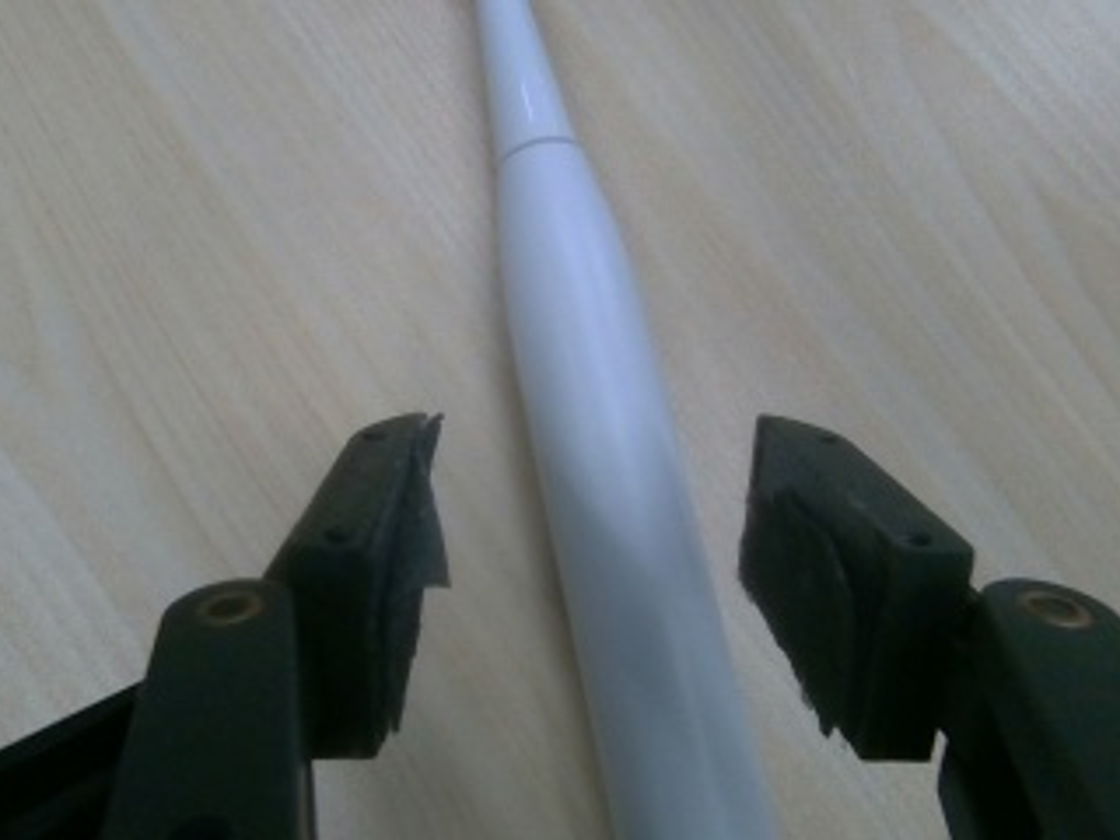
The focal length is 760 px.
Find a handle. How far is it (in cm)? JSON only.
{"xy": [617, 509], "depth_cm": 10.9}
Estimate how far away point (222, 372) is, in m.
0.146
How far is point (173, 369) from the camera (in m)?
0.146
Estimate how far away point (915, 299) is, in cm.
15.8
